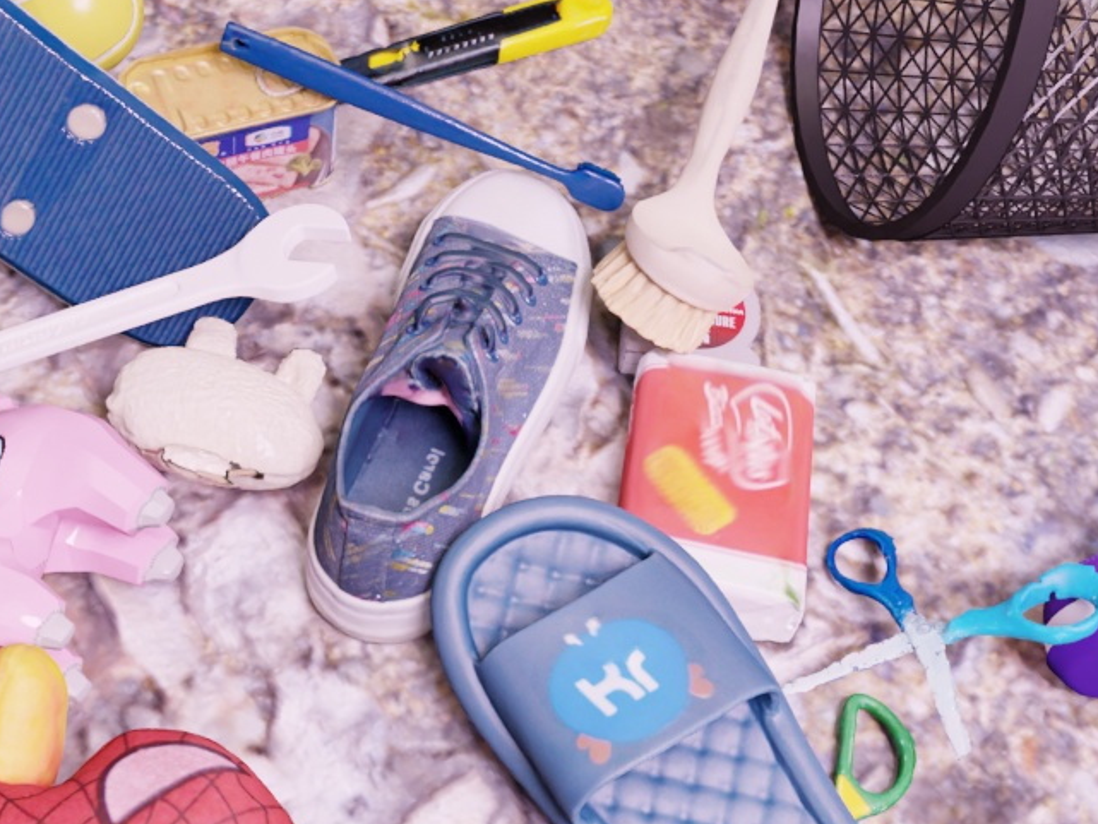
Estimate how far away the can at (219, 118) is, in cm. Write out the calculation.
Edges: (142, 101), (334, 101)
True size across the line of sight ~ 8.8 cm
Size in the image = 334 - 142 = 192 px
Focal length ~ 1570 px
Depth = focal length * true size / size in the image = 1570 * 8.8 / 192 = 72.0 cm
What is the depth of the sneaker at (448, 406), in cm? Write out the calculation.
Edges: (538, 176), (361, 640)
True size across the line of sight ~ 20.3 cm
Size in the image = sqrt((538 - 361)**2 + (640 - 176)**2) = 497 px
Depth = focal length * true size / size in the image = 1570 * 20.3 / 497 = 64.1 cm
